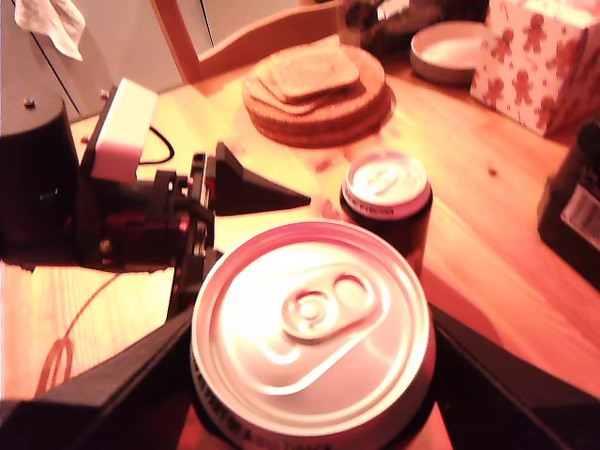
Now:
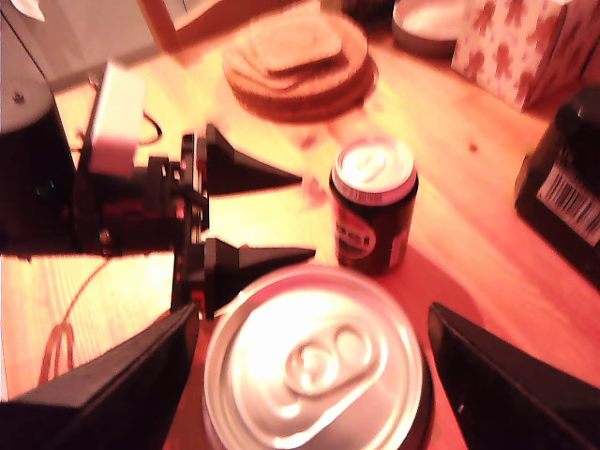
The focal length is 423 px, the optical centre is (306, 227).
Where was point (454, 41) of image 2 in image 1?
[472, 70]
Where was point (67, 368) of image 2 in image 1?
[63, 382]
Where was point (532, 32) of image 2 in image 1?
[552, 57]
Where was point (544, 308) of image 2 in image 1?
[571, 338]
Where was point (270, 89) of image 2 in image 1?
[287, 114]
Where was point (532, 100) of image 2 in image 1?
[555, 126]
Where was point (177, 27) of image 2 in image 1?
[201, 59]
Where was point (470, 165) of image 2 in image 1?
[490, 189]
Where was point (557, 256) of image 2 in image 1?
[584, 283]
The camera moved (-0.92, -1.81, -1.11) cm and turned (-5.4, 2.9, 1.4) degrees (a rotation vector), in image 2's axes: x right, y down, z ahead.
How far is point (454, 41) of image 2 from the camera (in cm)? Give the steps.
Same point in image 1: (472, 70)
Lens distortion: small
Without the rotation = (472, 70) rotated by (5.4, -2.9, -1.4) degrees = (450, 22)
Shift in y = 22 − 41 = -19 px
Pixels from centre = 22 − 227 = -205 px
Depth = (focal length × move down − pixels from centre × move ahead) ÷ shift = (423 × (-1.81) − (-205) × (-1.11)) ÷ (-19) = (-765.63 − 227.55) ÷ (-19) = -993.18 ÷ (-19) = 52.3 cm
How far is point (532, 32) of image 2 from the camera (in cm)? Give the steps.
Same point in image 1: (552, 57)
Lens distortion: small
Without the rotation = (552, 57) rotated by (5.4, -2.9, -1.4) degrees = (529, 8)
Shift in y = 8 − 32 = -24 px
Pixels from centre = 8 − 227 = -219 px
Depth = (focal length × move down − pixels from centre × move ahead) ÷ shift = (423 × (-1.81) − (-219) × (-1.11)) ÷ (-24) = (-765.63 − 243.09) ÷ (-24) = -1008.72 ÷ (-24) = 42.0 cm
